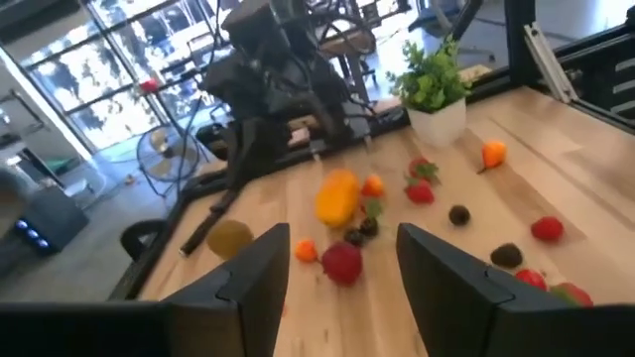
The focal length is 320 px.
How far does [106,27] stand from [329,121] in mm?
4526

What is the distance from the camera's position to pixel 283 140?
364mm

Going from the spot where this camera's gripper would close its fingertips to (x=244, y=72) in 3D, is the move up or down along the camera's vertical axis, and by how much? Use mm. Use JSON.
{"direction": "up", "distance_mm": 134}

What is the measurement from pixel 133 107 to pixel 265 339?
4.75 metres

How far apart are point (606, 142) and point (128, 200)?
3913 mm

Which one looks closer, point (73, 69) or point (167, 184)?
point (167, 184)

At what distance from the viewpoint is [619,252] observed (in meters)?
0.28

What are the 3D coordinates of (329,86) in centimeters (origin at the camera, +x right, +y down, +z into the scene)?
(1.8, -17.0, 57.5)

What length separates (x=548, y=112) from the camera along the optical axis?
1.620ft

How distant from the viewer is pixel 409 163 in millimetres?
523

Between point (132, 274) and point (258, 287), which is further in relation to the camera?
point (132, 274)

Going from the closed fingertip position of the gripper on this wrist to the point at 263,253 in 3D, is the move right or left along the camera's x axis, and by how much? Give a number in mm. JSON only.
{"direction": "left", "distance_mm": 24}

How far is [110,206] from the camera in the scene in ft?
11.53

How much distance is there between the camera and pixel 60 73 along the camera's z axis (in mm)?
3842

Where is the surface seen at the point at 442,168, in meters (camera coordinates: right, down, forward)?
(0.183, -0.021, 0.480)

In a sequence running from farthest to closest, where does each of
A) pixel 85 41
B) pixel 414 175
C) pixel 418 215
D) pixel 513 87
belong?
pixel 85 41, pixel 513 87, pixel 414 175, pixel 418 215

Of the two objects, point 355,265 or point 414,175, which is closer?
point 355,265

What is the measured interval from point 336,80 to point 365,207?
0.834 feet

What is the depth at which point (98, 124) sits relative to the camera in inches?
161.32

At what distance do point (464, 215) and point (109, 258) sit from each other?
9.639 feet

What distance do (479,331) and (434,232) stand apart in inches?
13.29

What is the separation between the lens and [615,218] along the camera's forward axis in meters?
0.31

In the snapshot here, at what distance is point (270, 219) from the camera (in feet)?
1.77

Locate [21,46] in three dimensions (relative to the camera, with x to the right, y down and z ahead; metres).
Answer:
(-3.491, -1.591, 3.731)

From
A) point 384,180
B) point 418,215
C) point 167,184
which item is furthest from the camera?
point 167,184

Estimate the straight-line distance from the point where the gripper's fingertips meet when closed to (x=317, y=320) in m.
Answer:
0.27

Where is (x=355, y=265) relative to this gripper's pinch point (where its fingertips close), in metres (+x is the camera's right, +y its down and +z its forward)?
(0.029, 0.072, 0.241)
